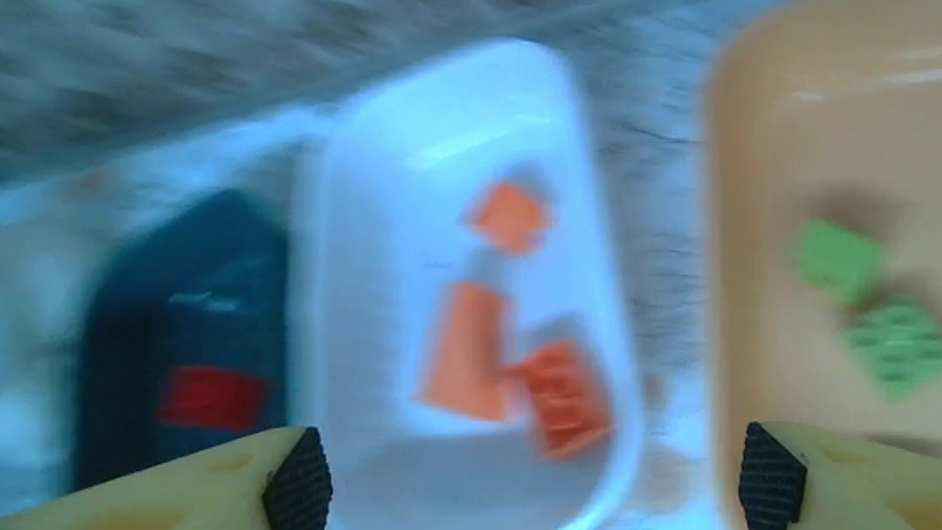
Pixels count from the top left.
In the camera view, is neither 'the gripper is right of the green lego seen at x=896, y=339' nor 'the green lego seen at x=896, y=339 is left of the gripper' false? Answer in JSON.

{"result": "no"}

If you counted objects on each side of the photo's vertical midline, which side's count, left or right, would leave out the green lego seen at x=896, y=339? Answer in JSON.

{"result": "left"}

